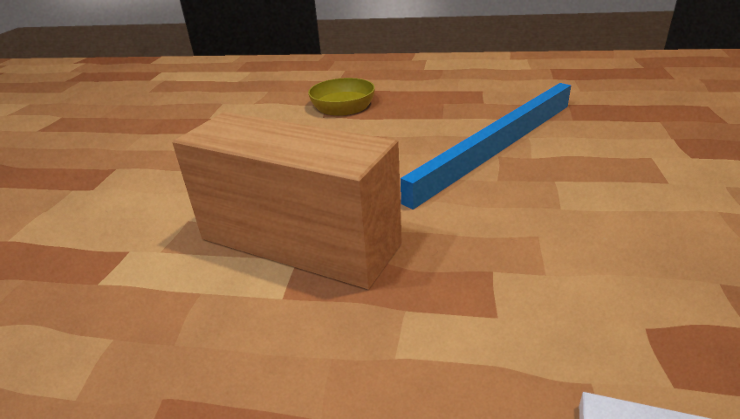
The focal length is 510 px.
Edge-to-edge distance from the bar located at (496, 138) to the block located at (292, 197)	1.5 in
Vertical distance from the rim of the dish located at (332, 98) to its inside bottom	0.5 in
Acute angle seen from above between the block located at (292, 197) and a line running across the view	27 deg
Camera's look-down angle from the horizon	34 deg
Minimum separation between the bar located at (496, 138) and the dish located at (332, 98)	5.2 in
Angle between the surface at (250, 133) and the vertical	90 deg
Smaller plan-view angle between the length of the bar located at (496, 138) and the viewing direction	47 deg
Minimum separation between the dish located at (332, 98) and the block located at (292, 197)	6.0 in
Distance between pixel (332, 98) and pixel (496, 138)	7.5 in
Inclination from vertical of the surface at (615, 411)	90 deg
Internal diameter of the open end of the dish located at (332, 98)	2.5 in
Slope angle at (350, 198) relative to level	90 deg
